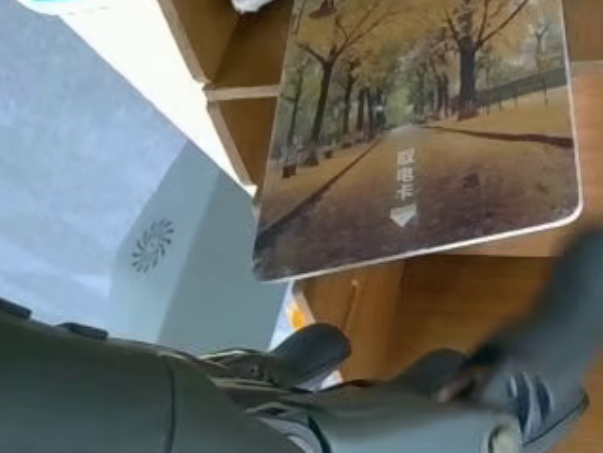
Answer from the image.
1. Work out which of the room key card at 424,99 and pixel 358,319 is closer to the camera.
The room key card at 424,99
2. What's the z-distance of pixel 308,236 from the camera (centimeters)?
12.4 centimeters
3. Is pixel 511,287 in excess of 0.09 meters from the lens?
Yep
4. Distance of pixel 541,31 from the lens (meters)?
0.122 meters
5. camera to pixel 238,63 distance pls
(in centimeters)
15.8 centimeters
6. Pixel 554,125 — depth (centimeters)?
11.1 centimeters
